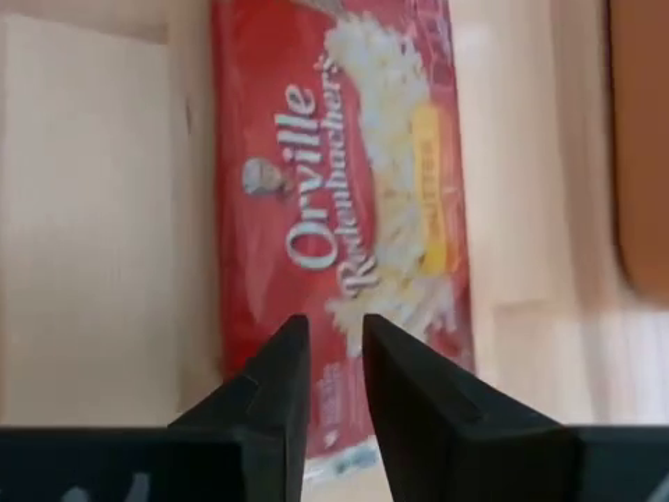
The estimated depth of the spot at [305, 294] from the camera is 14.6 centimeters.
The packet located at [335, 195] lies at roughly 15.4 centimeters from the camera.
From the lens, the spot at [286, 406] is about 6.4 centimeters away.
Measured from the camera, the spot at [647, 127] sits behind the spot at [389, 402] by 16.4 centimeters.
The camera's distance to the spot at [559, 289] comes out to 24.0 centimeters.
